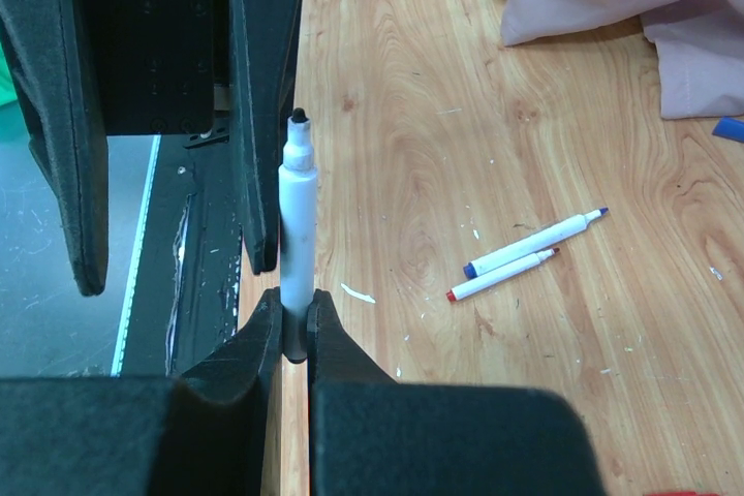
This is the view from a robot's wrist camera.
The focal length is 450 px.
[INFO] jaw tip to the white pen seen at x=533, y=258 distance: 240 mm.
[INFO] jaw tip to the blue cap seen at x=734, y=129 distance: 361 mm.
